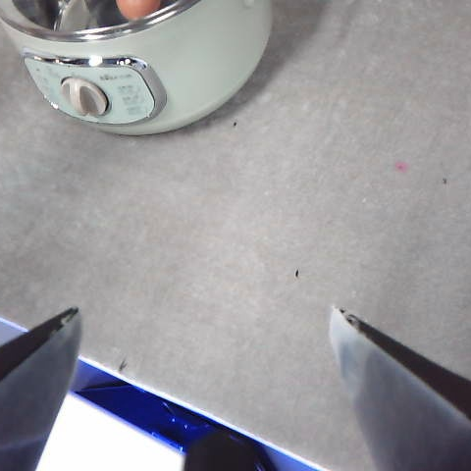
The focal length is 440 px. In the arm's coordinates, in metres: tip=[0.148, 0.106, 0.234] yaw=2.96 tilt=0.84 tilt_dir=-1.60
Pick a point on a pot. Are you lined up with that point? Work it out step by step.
Pot: at (179, 70)
Going straight down, the gripper lands at: (259, 398)
Error right in the picture ≈ -0.051 m
Error up in the picture ≈ 0.239 m
Picture right, in the arm's axes = (cos(yaw), sin(yaw)) = (cos(2.96), sin(2.96)) = (-0.984, 0.181)
Picture up, in the arm's axes = (-sin(yaw), cos(yaw)) = (-0.181, -0.984)
Move = error right × picture right + error up × picture up = -0.051 × (-0.984, 0.181) + 0.239 × (-0.181, -0.984) = (0.007, -0.244) m
Goal = tip + move = (0.148, 0.106) + (0.007, -0.244) = (0.155, -0.138) m
Length of the move = √(0.007² + (-0.244)²) = 0.244 m
Lined up (within 0.02 m)? 0.244 ≥ 0.02, so no
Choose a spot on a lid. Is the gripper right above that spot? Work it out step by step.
Lid: at (76, 15)
Going straight down, the gripper lands at: (259, 398)
Error right in the picture ≈ -0.162 m
Error up in the picture ≈ 0.347 m
Picture right, in the arm's axes = (cos(yaw), sin(yaw)) = (cos(2.96), sin(2.96)) = (-0.984, 0.181)
Picture up, in the arm's axes = (-sin(yaw), cos(yaw)) = (-0.181, -0.984)
Move = error right × picture right + error up × picture up = -0.162 × (-0.984, 0.181) + 0.347 × (-0.181, -0.984) = (0.097, -0.371) m
Goal = tip + move = (0.148, 0.106) + (0.097, -0.371) = (0.245, -0.265) m
Length of the move = √(0.097² + (-0.371)²) = 0.383 m
Lined up (within 0.02 m)? 0.383 ≥ 0.02, so no
